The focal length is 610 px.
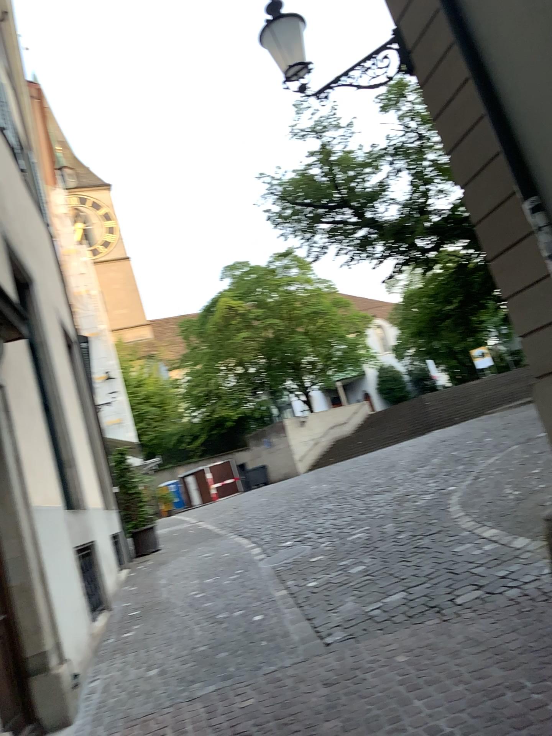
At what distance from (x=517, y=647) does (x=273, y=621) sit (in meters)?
2.08

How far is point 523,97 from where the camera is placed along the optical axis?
3850 millimetres

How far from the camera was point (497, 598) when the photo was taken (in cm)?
425

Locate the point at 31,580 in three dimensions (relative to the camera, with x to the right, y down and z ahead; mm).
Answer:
(-1762, 1543, 4402)

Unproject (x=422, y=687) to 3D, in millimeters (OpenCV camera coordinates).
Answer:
(776, 1711, 3266)

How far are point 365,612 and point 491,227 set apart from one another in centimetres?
306

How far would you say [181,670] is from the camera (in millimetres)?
4453

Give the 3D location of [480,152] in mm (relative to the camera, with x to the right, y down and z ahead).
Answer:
(1486, -1562, 4484)

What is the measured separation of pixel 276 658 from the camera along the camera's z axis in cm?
426

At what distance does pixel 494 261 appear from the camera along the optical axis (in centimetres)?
470

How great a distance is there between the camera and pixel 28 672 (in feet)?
13.8

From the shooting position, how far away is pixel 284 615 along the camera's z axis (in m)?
4.98

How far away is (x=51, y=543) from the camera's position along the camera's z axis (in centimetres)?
473

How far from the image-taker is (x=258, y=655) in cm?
438
